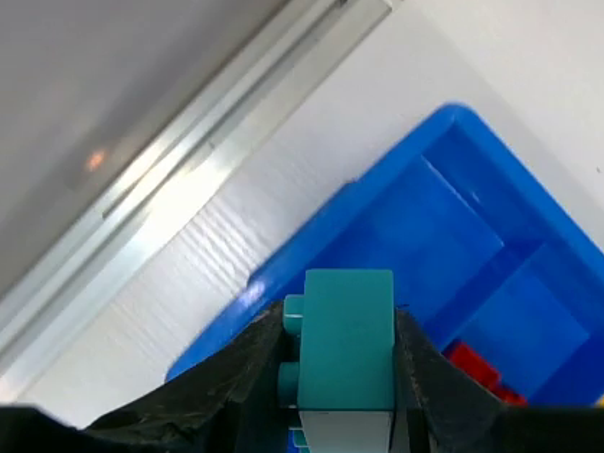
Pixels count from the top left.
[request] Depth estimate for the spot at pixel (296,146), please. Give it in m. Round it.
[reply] approximately 0.35 m
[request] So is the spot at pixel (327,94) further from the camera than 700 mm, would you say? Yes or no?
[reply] no
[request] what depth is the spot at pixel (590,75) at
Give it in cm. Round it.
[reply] approximately 36 cm
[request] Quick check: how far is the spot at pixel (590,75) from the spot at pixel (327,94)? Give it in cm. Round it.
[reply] approximately 18 cm
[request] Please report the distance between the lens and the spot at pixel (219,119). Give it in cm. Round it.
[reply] approximately 36 cm
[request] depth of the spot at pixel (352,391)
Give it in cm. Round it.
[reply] approximately 11 cm
